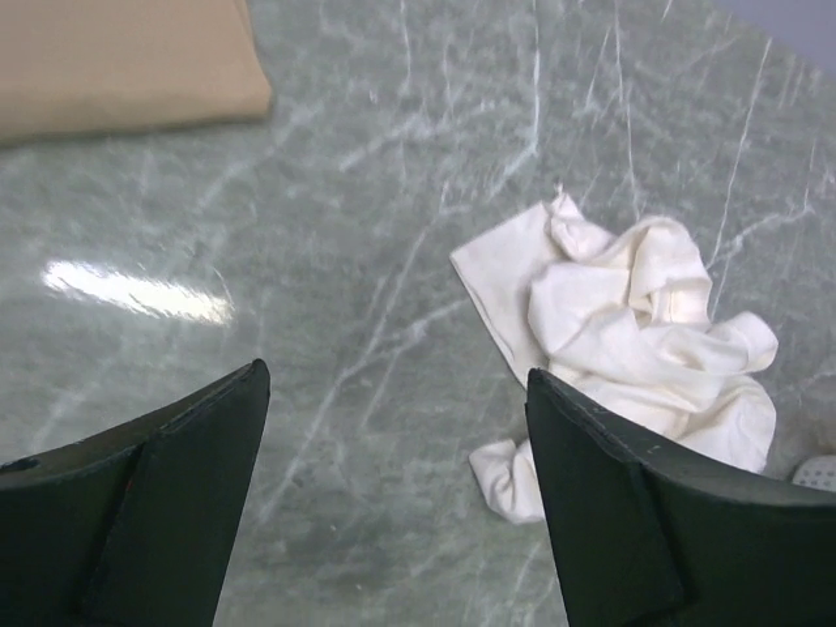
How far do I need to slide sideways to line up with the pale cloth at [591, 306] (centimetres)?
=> 13.7cm to the right.
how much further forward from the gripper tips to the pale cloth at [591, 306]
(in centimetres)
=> Around 17.4cm.
